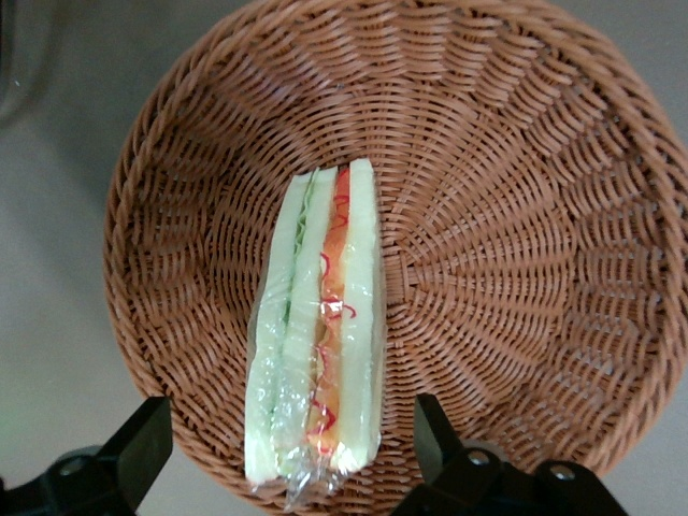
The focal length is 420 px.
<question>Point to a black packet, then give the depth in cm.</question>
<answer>Black packet not visible</answer>
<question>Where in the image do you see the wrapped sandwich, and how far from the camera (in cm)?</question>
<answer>(x=318, y=339), 16.8 centimetres</answer>
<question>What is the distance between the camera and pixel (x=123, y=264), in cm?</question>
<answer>22.1 centimetres</answer>
